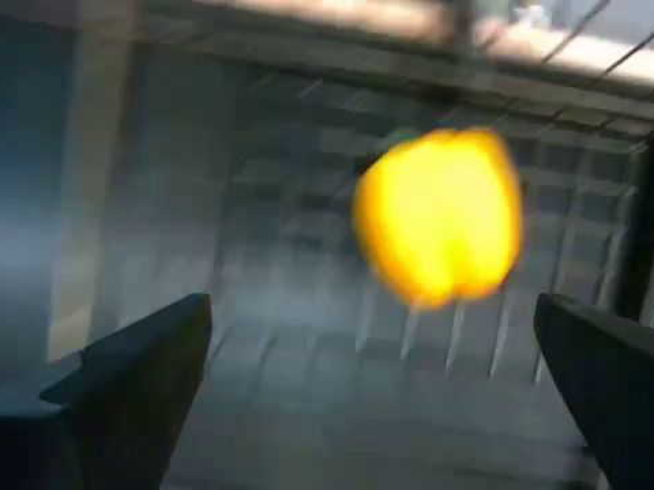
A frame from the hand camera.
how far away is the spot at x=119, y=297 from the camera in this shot 12.0 inches
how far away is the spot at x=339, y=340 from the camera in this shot 11.6 inches
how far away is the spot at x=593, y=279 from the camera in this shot 10.9 inches
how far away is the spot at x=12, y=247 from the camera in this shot 12.1 inches
